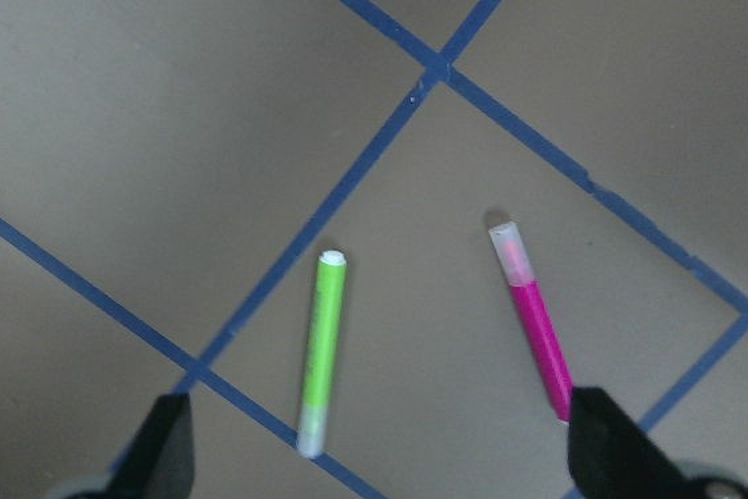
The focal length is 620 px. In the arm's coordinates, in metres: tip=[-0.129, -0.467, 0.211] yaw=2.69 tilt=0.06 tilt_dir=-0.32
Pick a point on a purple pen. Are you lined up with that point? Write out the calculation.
Purple pen: pixel (531, 307)
Where the gripper would land: (372, 235)
Error right in the image ≈ 0.091 m
Error up in the image ≈ -0.041 m
Image right, in the arm's axes = (cos(yaw), sin(yaw)) = (cos(2.69), sin(2.69)) = (-0.900, 0.436)
Image up, in the arm's axes = (-sin(yaw), cos(yaw)) = (-0.436, -0.900)
Move = error right · image right + error up · image up = 0.091 · (-0.900, 0.436) + (-0.041) · (-0.436, -0.900) = (-0.064, 0.077) m
Goal = tip + move = (-0.129, -0.467) + (-0.064, 0.077) = (-0.193, -0.390) m
Length of the move = √((-0.064)² + 0.077²) = 0.100 m
Lined up (within 0.02 m)? 0.100 ≥ 0.02, so no
